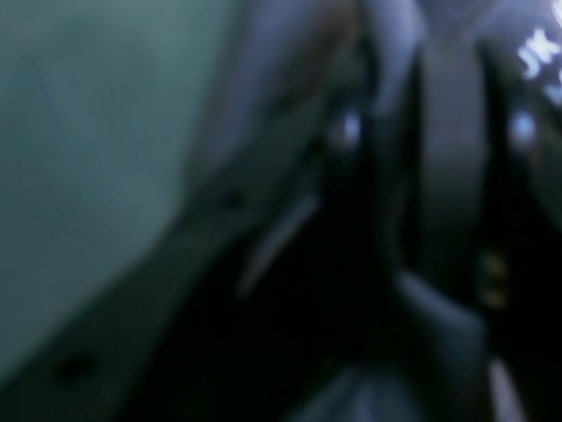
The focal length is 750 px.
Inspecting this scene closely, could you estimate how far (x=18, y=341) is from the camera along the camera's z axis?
160 millimetres

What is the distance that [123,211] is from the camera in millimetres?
164

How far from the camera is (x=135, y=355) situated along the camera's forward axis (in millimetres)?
69

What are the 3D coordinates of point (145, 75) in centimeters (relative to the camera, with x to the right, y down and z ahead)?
(-2.8, -2.9, 16.2)

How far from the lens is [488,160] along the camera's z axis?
0.098 meters

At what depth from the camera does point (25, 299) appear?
0.159 meters

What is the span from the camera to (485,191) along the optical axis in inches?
3.85

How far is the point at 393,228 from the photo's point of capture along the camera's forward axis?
0.103 m

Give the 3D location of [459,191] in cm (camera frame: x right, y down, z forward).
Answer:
(2.4, -0.3, 9.7)

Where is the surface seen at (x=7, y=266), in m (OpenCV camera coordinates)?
(-0.051, 0.010, 0.157)

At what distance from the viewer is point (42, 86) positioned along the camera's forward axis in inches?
6.04

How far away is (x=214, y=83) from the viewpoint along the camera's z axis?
0.549 feet

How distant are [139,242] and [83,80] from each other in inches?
1.40
